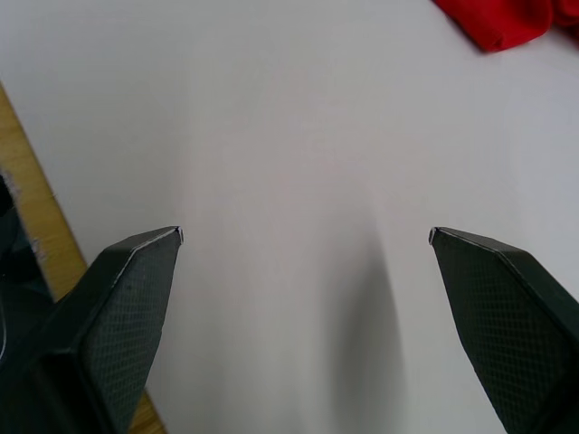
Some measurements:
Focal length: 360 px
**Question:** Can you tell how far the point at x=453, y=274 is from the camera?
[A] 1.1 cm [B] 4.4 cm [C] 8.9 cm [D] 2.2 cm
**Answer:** [C]

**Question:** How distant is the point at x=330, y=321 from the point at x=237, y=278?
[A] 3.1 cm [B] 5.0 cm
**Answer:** [A]

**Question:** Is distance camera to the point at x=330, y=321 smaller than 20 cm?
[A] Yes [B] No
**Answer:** [A]

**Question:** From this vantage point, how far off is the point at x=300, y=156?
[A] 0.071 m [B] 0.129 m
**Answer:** [B]

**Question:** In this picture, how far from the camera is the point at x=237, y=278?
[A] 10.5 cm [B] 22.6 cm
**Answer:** [A]

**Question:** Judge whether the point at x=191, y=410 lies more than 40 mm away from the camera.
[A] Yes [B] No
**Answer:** [A]

